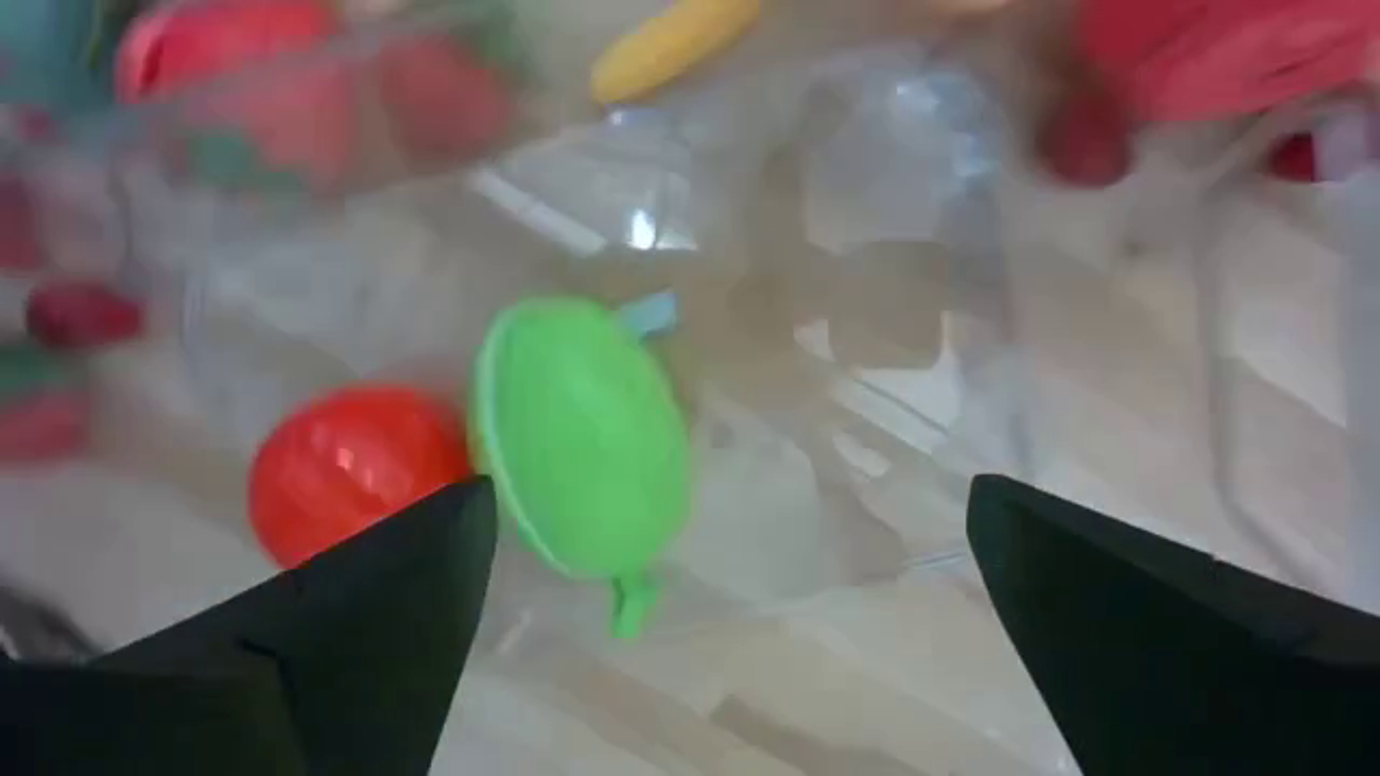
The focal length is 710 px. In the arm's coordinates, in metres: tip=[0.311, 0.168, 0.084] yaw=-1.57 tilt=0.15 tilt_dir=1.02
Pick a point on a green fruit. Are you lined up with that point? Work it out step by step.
Green fruit: pixel (583, 440)
Where the gripper would land: (766, 359)
Offset right in the picture ≈ -0.040 m
Offset up in the picture ≈ -0.009 m
Picture right, in the arm's axes = (cos(yaw), sin(yaw)) = (cos(-1.57), sin(-1.57)) = (0.001, -1.000)
Picture up, in the arm's axes = (-sin(yaw), cos(yaw)) = (1.000, 0.001)
Move = offset right × picture right + offset up × picture up = -0.040 × (0.001, -1.000) + (-0.009) × (1.000, 0.001) = (-0.009, 0.040) m
Goal = tip + move = (0.311, 0.168) + (-0.009, 0.040) = (0.302, 0.208) m
Length of the move = √((-0.009)² + 0.040²) = 0.041 m
Lined up (within 0.02 m)? 0.041 ≥ 0.02, so no
